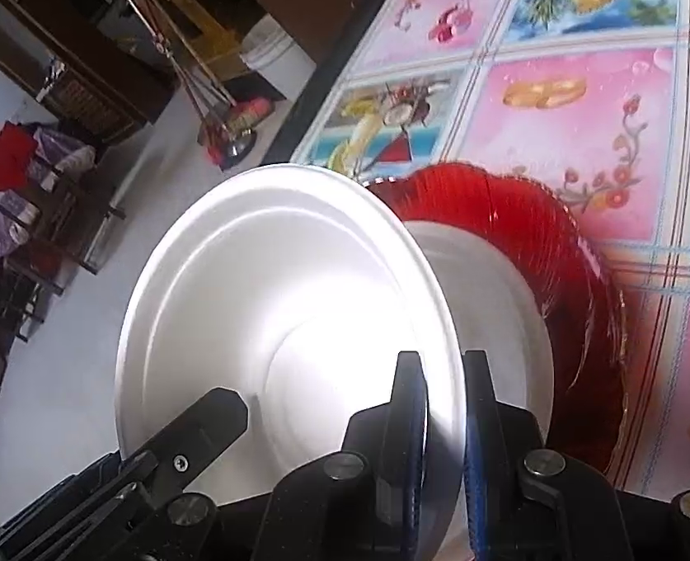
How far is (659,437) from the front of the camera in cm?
15.7

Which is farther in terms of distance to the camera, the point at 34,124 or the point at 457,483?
the point at 34,124

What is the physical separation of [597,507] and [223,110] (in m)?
2.503

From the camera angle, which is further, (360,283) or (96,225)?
(96,225)

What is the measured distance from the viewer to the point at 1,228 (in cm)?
257.1

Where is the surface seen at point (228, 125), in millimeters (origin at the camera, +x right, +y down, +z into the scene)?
(-566, -710, 2283)

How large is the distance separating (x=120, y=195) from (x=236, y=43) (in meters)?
1.708

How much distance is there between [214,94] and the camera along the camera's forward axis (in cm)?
227.5

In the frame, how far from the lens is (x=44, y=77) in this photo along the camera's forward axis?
3852mm

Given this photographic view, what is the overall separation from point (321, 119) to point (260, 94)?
2.008 meters

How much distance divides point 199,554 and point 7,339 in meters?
4.588

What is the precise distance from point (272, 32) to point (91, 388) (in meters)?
1.865

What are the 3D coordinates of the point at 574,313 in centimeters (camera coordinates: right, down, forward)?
(7.7, 1.2, 16.0)

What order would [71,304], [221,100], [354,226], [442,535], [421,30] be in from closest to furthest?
[442,535] → [354,226] → [421,30] → [221,100] → [71,304]

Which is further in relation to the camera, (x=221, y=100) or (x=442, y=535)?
(x=221, y=100)

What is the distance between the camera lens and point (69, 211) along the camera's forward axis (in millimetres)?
2858

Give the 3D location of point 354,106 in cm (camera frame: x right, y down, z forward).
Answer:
(0.5, -13.8, 38.8)

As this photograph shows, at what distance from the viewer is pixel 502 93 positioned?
0.290 m

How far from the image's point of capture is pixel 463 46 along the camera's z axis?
33.7 cm

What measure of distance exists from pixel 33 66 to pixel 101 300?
2803mm

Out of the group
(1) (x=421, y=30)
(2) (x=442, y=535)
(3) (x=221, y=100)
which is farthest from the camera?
(3) (x=221, y=100)

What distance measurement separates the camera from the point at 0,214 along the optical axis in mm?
2482

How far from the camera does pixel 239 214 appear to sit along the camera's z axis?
0.520ft
